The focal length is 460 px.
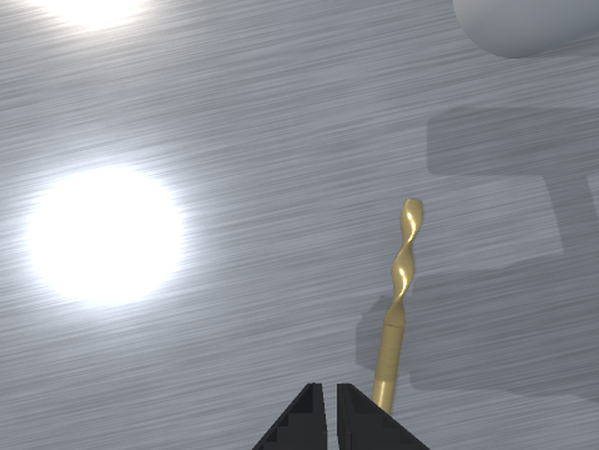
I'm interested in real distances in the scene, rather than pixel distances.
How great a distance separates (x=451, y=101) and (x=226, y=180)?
10.4 cm

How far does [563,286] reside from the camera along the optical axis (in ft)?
0.69

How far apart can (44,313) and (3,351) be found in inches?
1.02

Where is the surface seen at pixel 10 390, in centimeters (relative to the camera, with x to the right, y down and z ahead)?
(-13.0, 7.5, 20.6)

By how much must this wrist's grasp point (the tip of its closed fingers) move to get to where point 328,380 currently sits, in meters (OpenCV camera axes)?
(0.003, 0.010, 0.057)

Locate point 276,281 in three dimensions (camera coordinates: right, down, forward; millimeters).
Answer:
(-10, 25, 207)

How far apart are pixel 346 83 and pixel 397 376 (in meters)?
0.13

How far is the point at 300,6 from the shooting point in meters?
0.20

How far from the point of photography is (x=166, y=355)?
0.681 feet

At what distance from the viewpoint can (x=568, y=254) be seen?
21.0 centimetres

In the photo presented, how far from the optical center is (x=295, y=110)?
203 millimetres

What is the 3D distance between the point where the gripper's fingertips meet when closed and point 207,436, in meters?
0.08

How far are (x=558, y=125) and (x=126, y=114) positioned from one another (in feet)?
0.62

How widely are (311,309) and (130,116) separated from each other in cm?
11.6

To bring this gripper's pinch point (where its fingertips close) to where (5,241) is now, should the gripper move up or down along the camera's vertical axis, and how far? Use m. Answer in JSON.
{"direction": "up", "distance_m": 0.053}

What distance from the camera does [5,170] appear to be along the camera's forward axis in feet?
0.66

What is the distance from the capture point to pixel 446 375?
0.21m

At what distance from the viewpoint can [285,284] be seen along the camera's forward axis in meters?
0.21

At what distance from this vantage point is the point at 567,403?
0.21 meters

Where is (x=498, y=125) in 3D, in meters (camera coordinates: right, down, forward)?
(0.087, -0.044, 0.206)

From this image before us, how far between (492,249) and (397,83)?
0.09m
